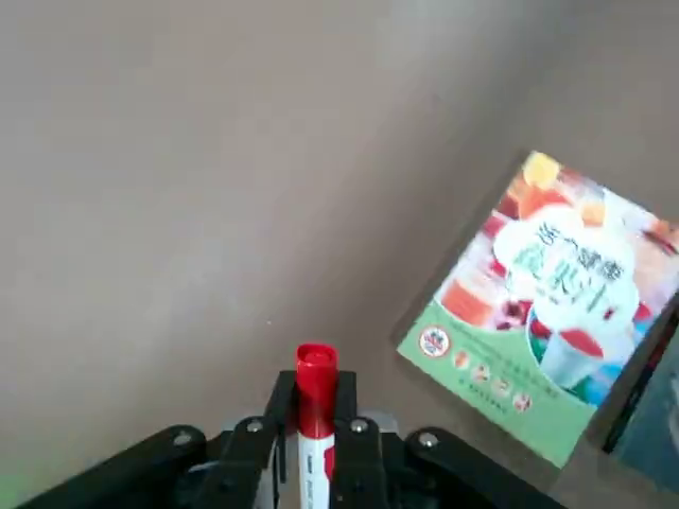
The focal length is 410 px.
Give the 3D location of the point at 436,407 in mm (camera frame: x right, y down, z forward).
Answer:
(91, 141, 392)

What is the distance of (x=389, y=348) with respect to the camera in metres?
0.404

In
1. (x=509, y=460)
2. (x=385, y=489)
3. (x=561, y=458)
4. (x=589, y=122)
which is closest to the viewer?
(x=385, y=489)

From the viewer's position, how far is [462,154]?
0.422 metres

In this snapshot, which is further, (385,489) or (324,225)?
(324,225)

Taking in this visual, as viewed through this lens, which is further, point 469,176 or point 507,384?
point 469,176

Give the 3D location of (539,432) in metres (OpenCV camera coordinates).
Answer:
(0.175, 0.152, 0.361)

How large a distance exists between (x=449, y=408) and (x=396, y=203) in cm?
20.8

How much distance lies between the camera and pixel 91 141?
0.476m

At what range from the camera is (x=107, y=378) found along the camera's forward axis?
0.435m

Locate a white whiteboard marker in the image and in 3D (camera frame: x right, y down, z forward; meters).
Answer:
(316, 423), at (-0.009, 0.057, 0.143)

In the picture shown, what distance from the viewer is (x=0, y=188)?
1.582ft

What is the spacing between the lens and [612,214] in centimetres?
38.3

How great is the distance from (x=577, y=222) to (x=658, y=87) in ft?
0.544

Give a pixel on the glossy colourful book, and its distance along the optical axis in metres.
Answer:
[552, 306], 0.381 metres

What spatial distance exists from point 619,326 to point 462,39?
1.078 feet

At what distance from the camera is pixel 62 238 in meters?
0.464

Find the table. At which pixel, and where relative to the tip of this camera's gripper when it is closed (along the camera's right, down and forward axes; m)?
(212,159), offset (-0.134, -0.162, 0.299)

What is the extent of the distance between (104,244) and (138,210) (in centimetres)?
5.4

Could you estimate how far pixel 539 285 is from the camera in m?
0.385
